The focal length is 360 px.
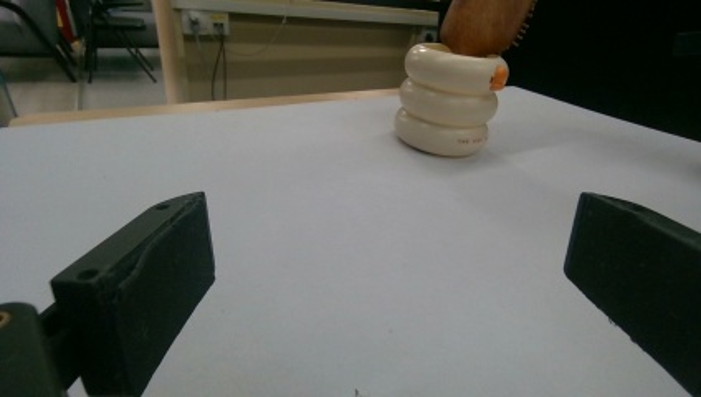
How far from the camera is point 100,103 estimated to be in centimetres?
235.7

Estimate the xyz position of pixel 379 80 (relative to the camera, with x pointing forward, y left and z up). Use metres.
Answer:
(1.915, -0.154, 0.632)

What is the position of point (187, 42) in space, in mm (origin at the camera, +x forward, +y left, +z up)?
(1402, 641, 615)

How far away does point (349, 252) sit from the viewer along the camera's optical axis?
0.230 m

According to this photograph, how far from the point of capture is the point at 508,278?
0.734 feet

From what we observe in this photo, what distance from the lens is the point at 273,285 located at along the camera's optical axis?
0.200m

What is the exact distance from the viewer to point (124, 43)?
2.922m

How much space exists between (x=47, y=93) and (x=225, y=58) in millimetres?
1822

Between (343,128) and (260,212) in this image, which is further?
(343,128)

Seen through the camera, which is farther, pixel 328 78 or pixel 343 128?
pixel 328 78

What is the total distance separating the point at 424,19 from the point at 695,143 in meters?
1.526

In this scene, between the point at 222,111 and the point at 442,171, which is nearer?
the point at 442,171

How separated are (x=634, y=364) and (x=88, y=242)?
30.4 centimetres

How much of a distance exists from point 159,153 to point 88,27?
3397mm

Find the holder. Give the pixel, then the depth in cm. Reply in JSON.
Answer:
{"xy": [447, 100], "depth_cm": 34.3}

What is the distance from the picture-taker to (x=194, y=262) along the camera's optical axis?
0.083 meters

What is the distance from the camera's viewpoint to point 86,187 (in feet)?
0.853

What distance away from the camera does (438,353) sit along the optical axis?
17.2 centimetres
